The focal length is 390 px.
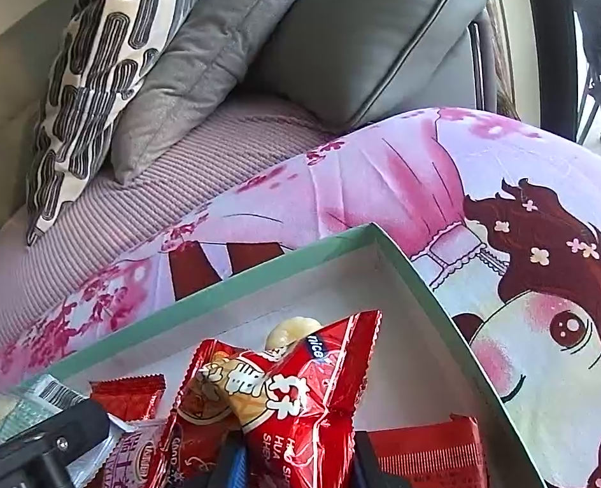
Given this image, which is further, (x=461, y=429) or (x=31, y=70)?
(x=31, y=70)

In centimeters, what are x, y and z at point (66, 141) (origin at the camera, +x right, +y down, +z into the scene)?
(-27.6, -14.1, 40.6)

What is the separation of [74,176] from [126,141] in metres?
0.08

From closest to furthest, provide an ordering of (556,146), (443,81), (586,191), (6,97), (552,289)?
(552,289) → (586,191) → (556,146) → (443,81) → (6,97)

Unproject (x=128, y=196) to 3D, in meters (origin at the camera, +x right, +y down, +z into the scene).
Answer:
(-0.194, -0.062, 0.417)

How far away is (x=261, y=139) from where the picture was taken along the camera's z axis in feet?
1.40

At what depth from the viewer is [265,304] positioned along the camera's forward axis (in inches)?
8.43

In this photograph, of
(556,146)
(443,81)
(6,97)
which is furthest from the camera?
(6,97)

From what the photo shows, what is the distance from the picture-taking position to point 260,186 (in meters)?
0.33

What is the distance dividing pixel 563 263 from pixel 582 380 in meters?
0.07

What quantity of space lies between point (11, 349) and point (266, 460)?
1.121 feet

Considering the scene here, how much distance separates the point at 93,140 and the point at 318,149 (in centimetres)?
27.8

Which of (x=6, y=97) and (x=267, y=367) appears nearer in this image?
(x=267, y=367)

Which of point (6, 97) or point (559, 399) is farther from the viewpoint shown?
point (6, 97)

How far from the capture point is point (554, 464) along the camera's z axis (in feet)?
0.35

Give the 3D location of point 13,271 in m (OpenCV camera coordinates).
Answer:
(-0.375, 0.012, 0.415)

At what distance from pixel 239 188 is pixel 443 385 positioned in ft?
0.82

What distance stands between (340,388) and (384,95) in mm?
350

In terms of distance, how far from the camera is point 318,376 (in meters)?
0.11

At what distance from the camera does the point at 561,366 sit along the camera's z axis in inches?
5.33

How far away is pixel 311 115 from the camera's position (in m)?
0.44

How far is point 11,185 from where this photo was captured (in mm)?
726

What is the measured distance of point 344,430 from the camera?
3.83 inches
